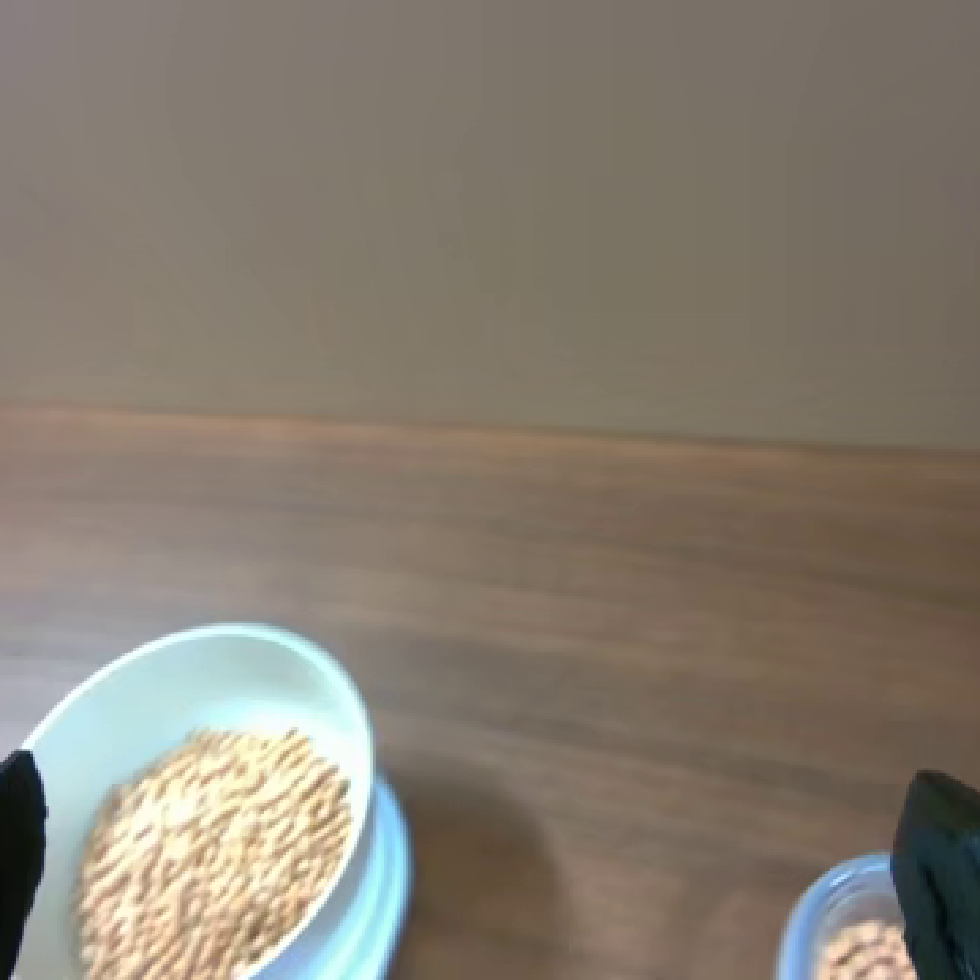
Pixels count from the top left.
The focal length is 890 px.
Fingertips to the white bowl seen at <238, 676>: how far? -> approximately 35.6 cm
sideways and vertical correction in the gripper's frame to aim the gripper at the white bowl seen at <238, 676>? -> left by 11.6 cm and down by 18.9 cm
